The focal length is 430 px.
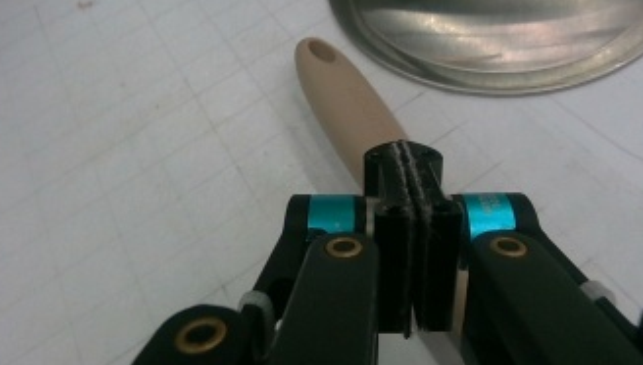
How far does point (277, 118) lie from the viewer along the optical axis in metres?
0.165

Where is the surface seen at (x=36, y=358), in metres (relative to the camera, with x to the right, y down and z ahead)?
(-0.090, 0.055, 0.144)

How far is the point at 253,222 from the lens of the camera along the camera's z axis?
0.147m

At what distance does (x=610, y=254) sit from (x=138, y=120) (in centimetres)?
17.7

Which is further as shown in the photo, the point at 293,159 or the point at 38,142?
the point at 38,142

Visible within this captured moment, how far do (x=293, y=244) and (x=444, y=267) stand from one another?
0.089 feet

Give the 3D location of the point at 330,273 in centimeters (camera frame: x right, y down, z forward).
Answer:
(0.1, 1.3, 6.3)

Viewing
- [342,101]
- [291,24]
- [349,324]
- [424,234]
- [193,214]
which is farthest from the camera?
[291,24]

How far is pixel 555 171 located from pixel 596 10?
6.7 cm

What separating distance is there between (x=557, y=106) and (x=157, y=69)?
16.4cm

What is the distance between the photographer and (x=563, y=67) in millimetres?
141

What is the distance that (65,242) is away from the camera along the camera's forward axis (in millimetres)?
162

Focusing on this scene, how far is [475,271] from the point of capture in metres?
0.065

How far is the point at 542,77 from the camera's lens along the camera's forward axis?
0.142 metres

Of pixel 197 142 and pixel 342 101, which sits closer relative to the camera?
pixel 342 101

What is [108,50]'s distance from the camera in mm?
205

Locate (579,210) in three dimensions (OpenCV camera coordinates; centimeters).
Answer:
(7.8, 0.9, 12.3)

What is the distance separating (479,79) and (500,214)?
0.292 feet

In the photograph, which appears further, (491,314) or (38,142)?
(38,142)

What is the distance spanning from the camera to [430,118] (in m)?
0.149

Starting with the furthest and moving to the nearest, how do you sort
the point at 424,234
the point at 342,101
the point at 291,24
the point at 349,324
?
the point at 291,24 > the point at 342,101 > the point at 424,234 > the point at 349,324

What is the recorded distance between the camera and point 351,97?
0.134 m

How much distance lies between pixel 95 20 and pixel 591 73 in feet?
0.738
